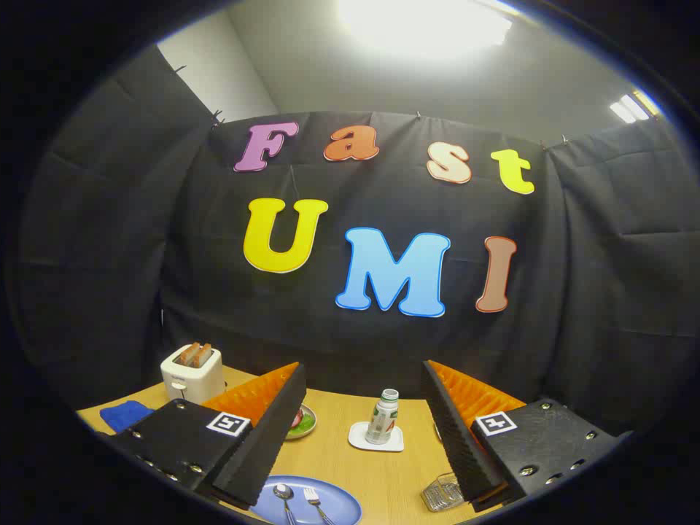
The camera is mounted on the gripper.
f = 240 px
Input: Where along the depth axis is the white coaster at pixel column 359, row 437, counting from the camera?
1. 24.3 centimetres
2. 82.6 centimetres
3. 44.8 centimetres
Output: 3
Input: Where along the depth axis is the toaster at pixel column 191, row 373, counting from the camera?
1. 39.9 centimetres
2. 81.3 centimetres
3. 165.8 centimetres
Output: 1
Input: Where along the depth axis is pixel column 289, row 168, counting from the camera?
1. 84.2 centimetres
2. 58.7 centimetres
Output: 1
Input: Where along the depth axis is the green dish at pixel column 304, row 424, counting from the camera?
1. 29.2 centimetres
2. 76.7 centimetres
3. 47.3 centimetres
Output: 3
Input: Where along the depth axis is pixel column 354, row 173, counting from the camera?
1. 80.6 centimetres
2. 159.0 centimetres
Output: 1
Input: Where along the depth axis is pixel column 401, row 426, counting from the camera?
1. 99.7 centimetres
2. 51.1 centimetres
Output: 2
